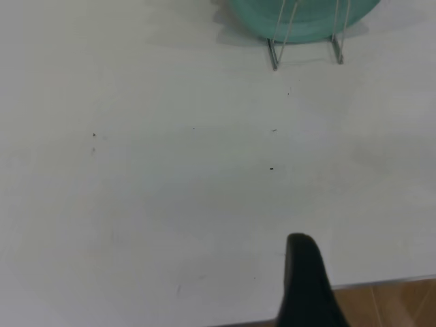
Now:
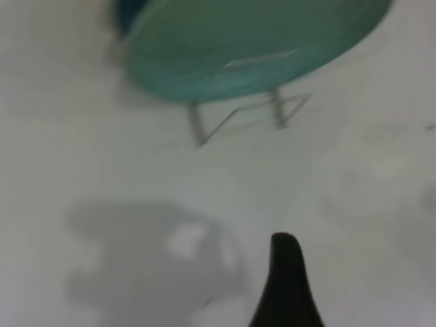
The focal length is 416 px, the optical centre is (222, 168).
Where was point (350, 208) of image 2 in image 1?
[396, 121]
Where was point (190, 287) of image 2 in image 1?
[255, 159]
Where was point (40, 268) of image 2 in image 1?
[149, 132]
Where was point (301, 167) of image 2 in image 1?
[353, 90]
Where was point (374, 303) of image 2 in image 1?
[419, 193]
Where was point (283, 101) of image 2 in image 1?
[340, 47]
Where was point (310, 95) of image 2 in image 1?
[363, 45]
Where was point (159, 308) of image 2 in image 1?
[229, 170]
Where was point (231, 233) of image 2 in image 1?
[292, 127]
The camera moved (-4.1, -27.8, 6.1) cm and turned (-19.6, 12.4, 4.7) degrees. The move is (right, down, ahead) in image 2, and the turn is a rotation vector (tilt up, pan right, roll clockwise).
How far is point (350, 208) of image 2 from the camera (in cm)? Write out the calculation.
In image 1: (396, 121)
Lens distortion: small
Corrected for the turn = (396, 121) rotated by (19.6, -12.4, -4.7) degrees = (299, -39)
Disparity in y = -39 − 208 = -247 px
Pixels from centre = -39 − 168 = -207 px
Depth = (focal length × move down − pixels from centre × move ahead) / disparity = (416 × (-27.8) − (-207) × 6.1) / (-247) = (-11564.8 − (-1262.7)) / (-247) = -10302.1 / (-247) = 41.7 cm
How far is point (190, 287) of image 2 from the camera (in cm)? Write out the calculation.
In image 1: (255, 159)
Lens distortion: small
Corrected for the turn = (255, 159) rotated by (19.6, -12.4, -4.7) degrees = (156, 10)
Disparity in y = 10 − 287 = -277 px
Pixels from centre = 10 − 168 = -158 px
Depth = (focal length × move down − pixels from centre × move ahead) / disparity = (416 × (-27.8) − (-158) × 6.1) / (-277) = (-11564.8 − (-963.8)) / (-277) = -10601 / (-277) = 38.3 cm
